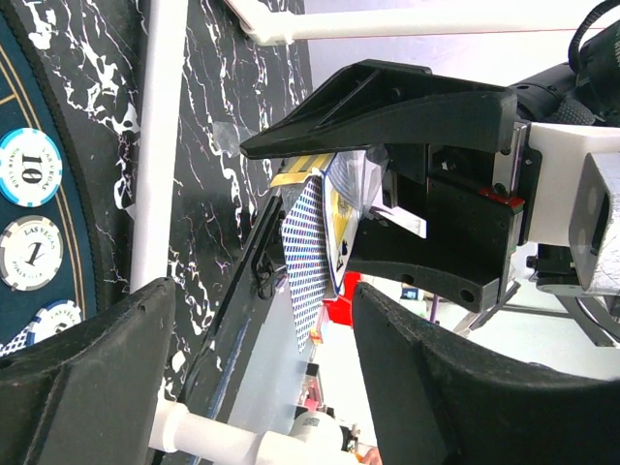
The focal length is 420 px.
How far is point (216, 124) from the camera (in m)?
0.424
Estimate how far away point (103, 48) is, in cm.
26.4
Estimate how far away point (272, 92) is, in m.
0.574
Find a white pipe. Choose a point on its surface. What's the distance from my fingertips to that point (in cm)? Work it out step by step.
Where the fingertips would meet: at (260, 286), depth ≈ 14.9 cm
White pipe: at (150, 228), depth ≈ 29.5 cm
Forward = object depth - fingertip depth = 29.5 - 14.9 = 14.6 cm
Right of the fingertips ≈ -8.0 cm
Down from the fingertips ≈ -2.4 cm
Straight-line distance = √(forward² + right² + down²) = √(14.6² + (-8.0)² + (-2.4)²) = 16.8 cm
